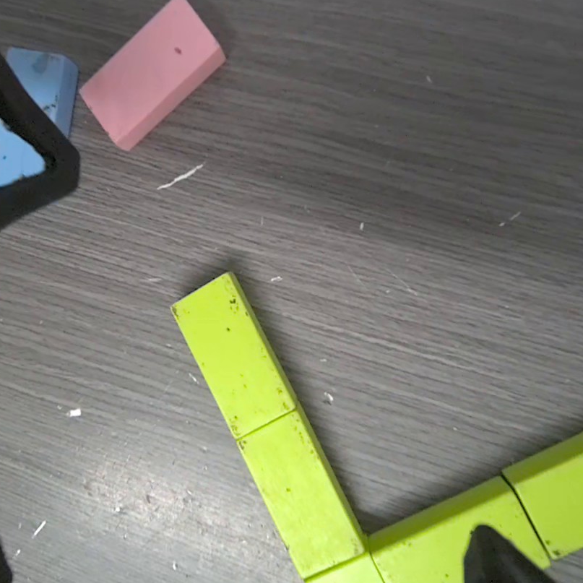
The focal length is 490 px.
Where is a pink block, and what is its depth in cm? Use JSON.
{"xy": [162, 64], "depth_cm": 21.0}
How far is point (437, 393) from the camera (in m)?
0.20
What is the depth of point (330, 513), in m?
0.20
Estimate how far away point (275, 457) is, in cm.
20.2
